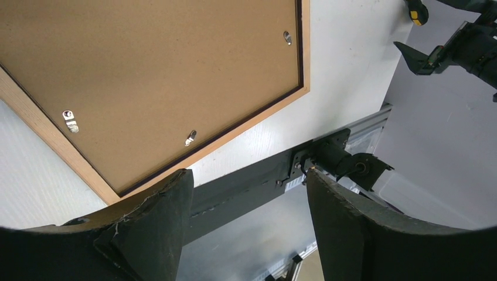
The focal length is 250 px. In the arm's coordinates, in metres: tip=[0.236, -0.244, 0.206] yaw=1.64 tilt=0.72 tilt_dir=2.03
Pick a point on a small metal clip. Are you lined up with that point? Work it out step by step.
Small metal clip: pixel (68, 115)
Spot straight below the gripper: (141, 83)
Error right in the image ≈ -0.072 m
Error up in the image ≈ -0.014 m
Image right, in the arm's axes = (cos(yaw), sin(yaw)) = (cos(1.64), sin(1.64)) = (-0.069, 0.998)
Image up, in the arm's axes = (-sin(yaw), cos(yaw)) = (-0.998, -0.069)
Move = error right × image right + error up × image up = -0.072 × (-0.069, 0.998) + (-0.014) × (-0.998, -0.069) = (0.019, -0.071) m
New position = tip + move = (0.236, -0.244) + (0.019, -0.071) = (0.255, -0.315) m
Distance to move = √(0.019² + (-0.071)²) = 0.073 m
Lined up (within 0.02 m)? 0.073 ≥ 0.02, so no
